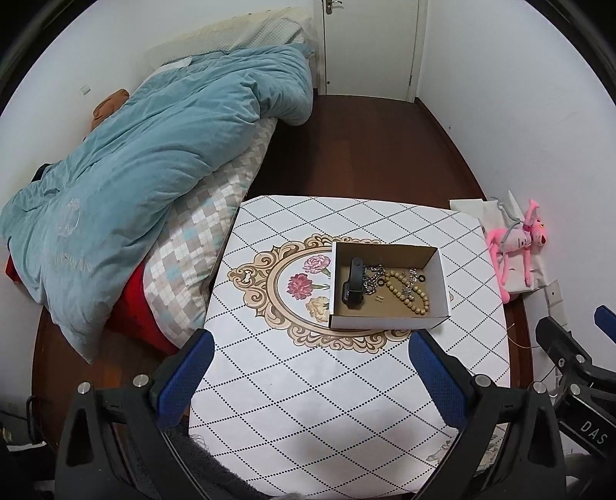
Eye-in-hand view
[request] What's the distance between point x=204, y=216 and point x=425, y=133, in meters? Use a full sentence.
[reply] Taking depth into account, point x=204, y=216 and point x=425, y=133 are 1.73 meters apart.
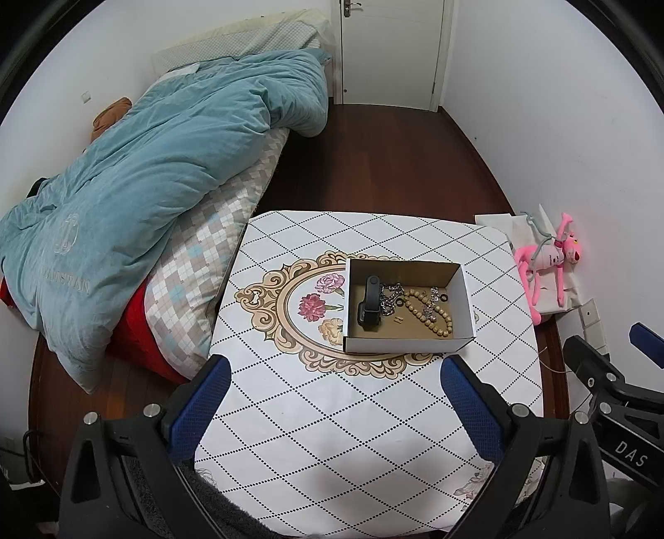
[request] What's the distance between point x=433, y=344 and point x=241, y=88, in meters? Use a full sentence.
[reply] Taking depth into account, point x=433, y=344 and point x=241, y=88 are 0.73 meters apart.
